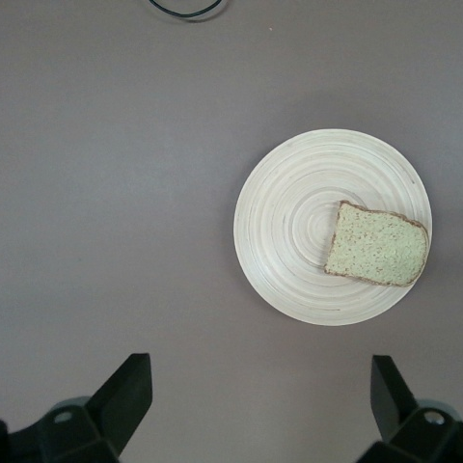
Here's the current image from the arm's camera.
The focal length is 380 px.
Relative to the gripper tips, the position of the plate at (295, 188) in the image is higher.
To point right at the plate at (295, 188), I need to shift 2.7 centimeters right and 9.8 centimeters up.
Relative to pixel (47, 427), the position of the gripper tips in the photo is higher.
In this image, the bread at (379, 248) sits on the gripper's right.
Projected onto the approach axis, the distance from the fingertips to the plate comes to 43.1 centimeters.
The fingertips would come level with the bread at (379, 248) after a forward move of 40.5 centimeters.
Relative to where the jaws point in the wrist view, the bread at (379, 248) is 0.7 centimeters up.
